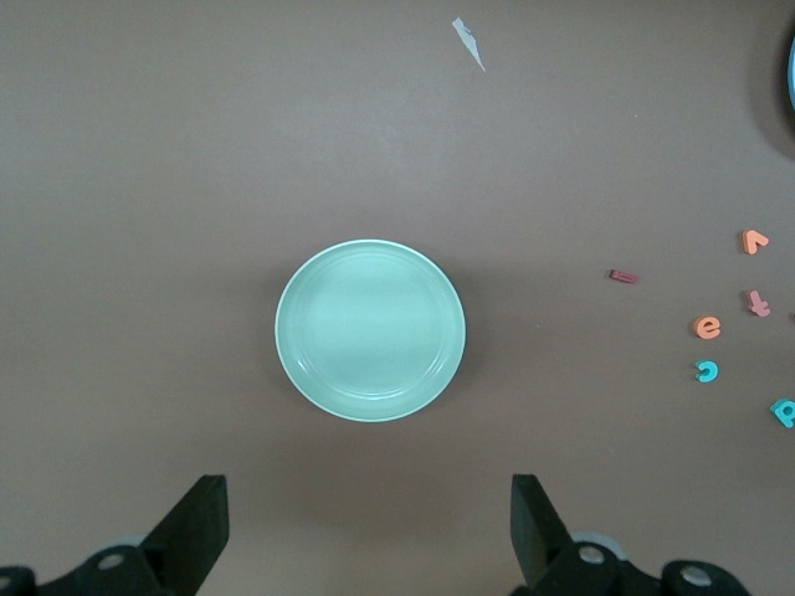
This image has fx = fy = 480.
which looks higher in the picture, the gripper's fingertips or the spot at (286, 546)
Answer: The gripper's fingertips.
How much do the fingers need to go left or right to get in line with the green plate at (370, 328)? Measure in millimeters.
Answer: Left 23 millimeters.
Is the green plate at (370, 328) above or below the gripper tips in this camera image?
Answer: Above.
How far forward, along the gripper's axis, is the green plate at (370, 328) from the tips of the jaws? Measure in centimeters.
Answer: 35.4 centimeters.
